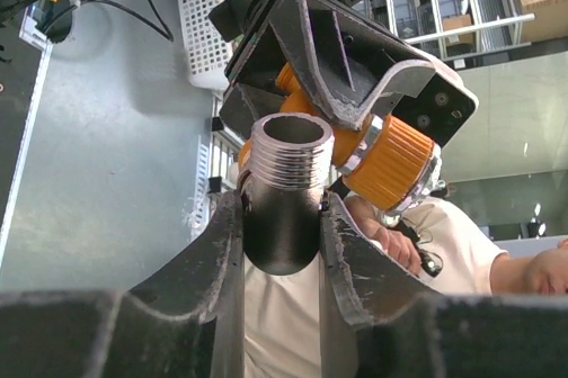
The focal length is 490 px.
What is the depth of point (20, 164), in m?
0.500
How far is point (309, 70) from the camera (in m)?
0.199
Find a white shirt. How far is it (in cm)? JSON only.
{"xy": [283, 354], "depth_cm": 102.8}
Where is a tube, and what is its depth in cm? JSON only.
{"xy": [280, 149], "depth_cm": 11.3}
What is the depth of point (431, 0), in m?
4.292
